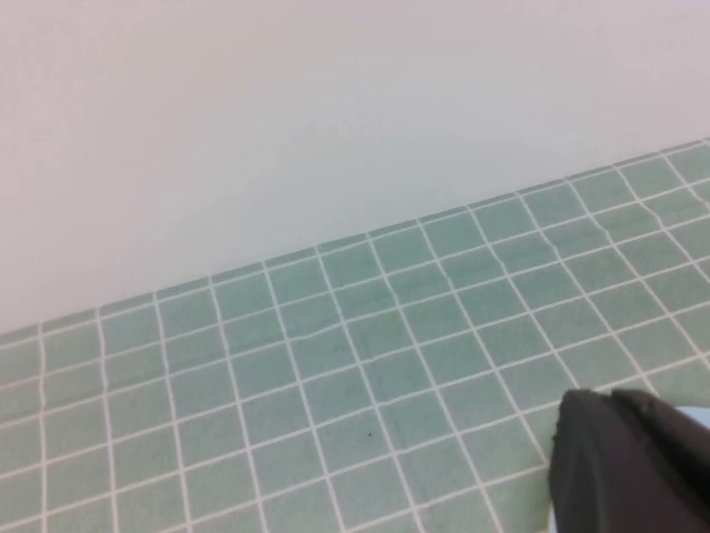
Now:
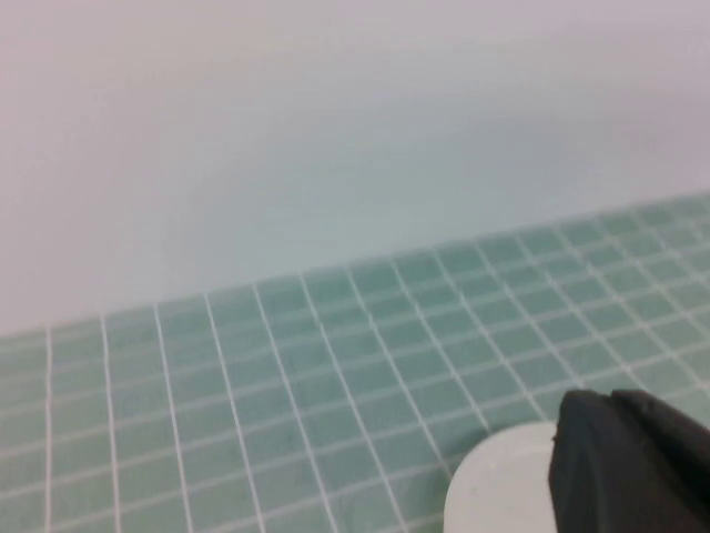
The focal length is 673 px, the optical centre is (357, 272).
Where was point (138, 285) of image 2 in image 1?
[187, 257]
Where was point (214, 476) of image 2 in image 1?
[289, 483]
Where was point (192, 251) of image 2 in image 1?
[243, 216]
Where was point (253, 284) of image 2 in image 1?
[315, 247]
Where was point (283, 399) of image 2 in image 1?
[358, 385]
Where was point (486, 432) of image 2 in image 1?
hidden
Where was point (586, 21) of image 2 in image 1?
out of view
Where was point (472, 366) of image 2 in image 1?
[573, 339]
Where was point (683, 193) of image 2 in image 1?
out of view
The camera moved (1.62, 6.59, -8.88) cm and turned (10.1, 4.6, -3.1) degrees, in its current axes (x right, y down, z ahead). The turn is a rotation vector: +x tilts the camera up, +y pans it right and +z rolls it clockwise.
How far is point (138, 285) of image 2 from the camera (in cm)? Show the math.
In image 1: (187, 257)
Lens distortion: small
Corrected for the turn = (187, 257) rotated by (-10.1, -4.6, 3.1) degrees = (124, 366)
Shift in y = 366 - 285 = 81 px
Pixels from centre = 366 - 272 = 94 px
Depth = (focal length * move down - pixels from centre * move ahead) / shift = (673 * 6.59 - 94 * (-8.88)) / 81 = (4435.07 - (-834.72)) / 81 = 5269.79 / 81 = 65.1 cm
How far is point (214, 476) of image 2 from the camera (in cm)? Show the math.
In image 1: (289, 483)
Lens distortion: small
Corrected for the turn = (289, 483) rotated by (-10.1, -4.6, 3.1) degrees = (211, 620)
Shift in y = 620 - 476 = 144 px
Pixels from centre = 620 - 272 = 348 px
Depth = (focal length * move down - pixels from centre * move ahead) / shift = (673 * 6.59 - 348 * (-8.88)) / 144 = (4435.07 - (-3090.24)) / 144 = 7525.31 / 144 = 52.3 cm
